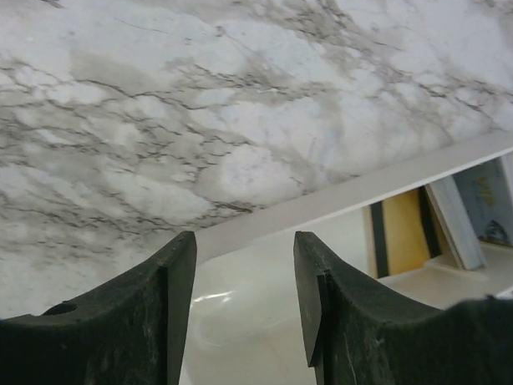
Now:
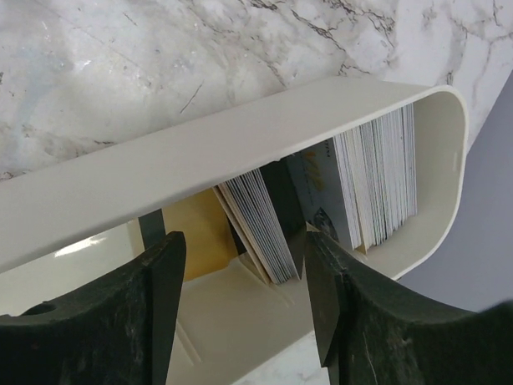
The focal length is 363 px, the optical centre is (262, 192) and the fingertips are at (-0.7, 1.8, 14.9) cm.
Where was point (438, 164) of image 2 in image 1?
out of view
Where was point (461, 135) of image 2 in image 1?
out of view
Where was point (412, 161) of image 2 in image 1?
out of view
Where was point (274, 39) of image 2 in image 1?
[445, 114]
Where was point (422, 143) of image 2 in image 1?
out of view
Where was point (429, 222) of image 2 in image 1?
out of view
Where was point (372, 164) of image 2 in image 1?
out of view
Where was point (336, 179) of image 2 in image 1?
[506, 194]
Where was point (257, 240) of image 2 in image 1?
[455, 235]
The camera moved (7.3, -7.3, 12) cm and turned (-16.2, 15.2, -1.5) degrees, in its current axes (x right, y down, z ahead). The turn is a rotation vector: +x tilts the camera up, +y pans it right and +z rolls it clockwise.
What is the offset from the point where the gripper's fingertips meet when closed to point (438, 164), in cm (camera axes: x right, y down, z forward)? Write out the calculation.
In image 1: out of view, so can't triangulate
Depth by eye ~ 21.1 cm
Right of the camera = (x - centre x) * depth / focal length = (438 - 262) * 21.1 / 363 = 10.2 cm
Down from the camera = (y - centre y) * depth / focal length = (164 - 192) * 21.1 / 363 = -1.6 cm
Offset = (right, down, depth) - fingertips = (10.2, -1.6, 21.1) - (-0.7, 1.8, 14.9) = (10.9, -3.4, 6.2) cm
Between the fingers? no
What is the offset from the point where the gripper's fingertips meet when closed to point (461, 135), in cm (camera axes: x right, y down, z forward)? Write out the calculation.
In image 1: out of view, so can't triangulate
Depth by eye ~ 19.5 cm
Right of the camera = (x - centre x) * depth / focal length = (461 - 262) * 19.5 / 363 = 10.7 cm
Down from the camera = (y - centre y) * depth / focal length = (135 - 192) * 19.5 / 363 = -3.1 cm
Offset = (right, down, depth) - fingertips = (10.7, -3.1, 19.5) - (-0.7, 1.8, 14.9) = (11.4, -4.9, 4.6) cm
Between the fingers? no
